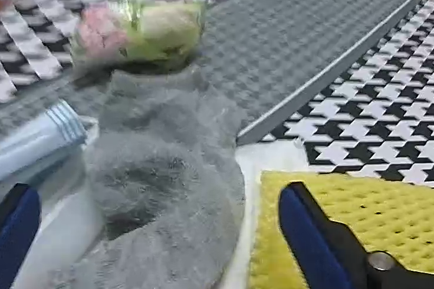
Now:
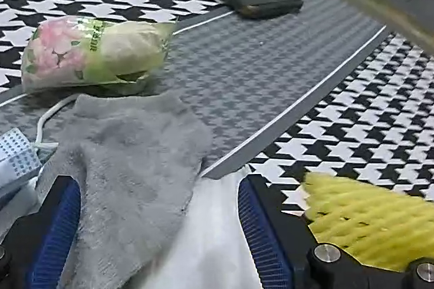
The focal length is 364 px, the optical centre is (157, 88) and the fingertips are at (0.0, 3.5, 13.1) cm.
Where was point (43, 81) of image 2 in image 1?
[93, 61]
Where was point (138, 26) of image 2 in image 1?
[176, 5]
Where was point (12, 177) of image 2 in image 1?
[61, 143]
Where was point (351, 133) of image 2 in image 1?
[384, 93]
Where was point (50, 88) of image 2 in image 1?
[99, 66]
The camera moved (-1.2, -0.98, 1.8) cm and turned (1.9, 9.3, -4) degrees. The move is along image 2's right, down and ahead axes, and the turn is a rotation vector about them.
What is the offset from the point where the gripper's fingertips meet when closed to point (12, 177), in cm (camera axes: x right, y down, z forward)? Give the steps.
Match in image 1: (61, 143)
Lens distortion: too large to triangulate
Estimated depth ≈ 12.7 cm
Right of the camera ≈ -5.5 cm
Down from the camera ≈ 3.3 cm
From the fingertips = (right, down, depth) − fingertips = (-5.5, 3.3, 12.7) − (0.0, 3.5, 13.1) = (-5.5, -0.2, -0.4) cm
Would closing now pinch that exact spot? no
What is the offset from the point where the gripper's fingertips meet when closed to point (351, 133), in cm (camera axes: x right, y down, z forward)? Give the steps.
Match in image 1: (384, 93)
Lens distortion: too large to triangulate
Estimated depth ≈ 21.3 cm
Right of the camera ≈ 12.7 cm
Down from the camera ≈ 2.9 cm
From the fingertips = (right, down, depth) − fingertips = (12.7, 2.9, 21.3) − (0.0, 3.5, 13.1) = (12.7, -0.6, 8.2) cm
Would closing now pinch that exact spot? no
